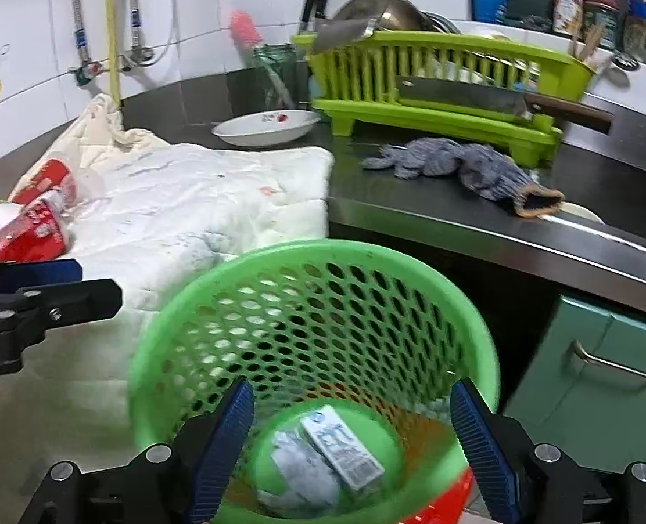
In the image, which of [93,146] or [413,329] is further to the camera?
[93,146]

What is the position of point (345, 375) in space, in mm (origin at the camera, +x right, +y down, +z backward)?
(26, 138, -421)

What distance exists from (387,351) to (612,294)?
24.3 cm

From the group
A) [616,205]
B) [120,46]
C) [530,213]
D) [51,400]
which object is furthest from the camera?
[120,46]

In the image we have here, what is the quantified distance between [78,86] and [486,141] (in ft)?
2.570

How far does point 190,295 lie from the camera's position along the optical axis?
30.2 cm

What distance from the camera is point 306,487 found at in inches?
12.59

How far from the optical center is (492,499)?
0.062m

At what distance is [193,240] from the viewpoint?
0.311 metres

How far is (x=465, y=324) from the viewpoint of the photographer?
0.252 metres

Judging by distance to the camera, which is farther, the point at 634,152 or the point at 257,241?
the point at 634,152

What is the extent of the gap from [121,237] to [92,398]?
166mm

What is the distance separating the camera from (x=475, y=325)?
0.245 metres

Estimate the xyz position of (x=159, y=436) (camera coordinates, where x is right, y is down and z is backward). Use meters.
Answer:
(-0.112, 0.113, -0.200)

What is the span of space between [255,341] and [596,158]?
0.679 meters

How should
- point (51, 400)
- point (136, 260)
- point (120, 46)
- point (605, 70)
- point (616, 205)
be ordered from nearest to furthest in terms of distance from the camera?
point (51, 400) < point (136, 260) < point (616, 205) < point (605, 70) < point (120, 46)

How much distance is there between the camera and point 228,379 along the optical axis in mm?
350

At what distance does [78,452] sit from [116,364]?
0.080 m

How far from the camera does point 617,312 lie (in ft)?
0.853

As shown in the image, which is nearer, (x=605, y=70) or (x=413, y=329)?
(x=413, y=329)

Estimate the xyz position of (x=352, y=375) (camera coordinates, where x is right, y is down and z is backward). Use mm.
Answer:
(35, 137, -417)

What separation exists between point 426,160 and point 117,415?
0.404 metres

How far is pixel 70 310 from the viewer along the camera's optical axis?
0.124m
